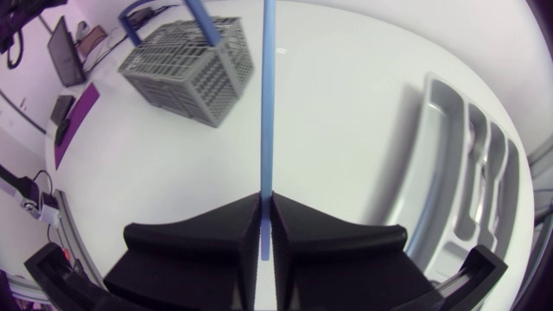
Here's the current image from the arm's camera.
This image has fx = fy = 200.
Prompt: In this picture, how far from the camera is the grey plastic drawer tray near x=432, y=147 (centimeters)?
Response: 23.2

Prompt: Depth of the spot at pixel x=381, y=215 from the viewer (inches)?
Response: 8.4

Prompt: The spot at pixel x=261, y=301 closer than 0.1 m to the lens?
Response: Nope

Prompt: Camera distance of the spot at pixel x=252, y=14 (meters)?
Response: 0.480

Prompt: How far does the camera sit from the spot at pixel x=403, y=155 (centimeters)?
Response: 24.0

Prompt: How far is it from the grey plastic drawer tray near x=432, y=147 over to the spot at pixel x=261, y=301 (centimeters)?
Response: 33.4

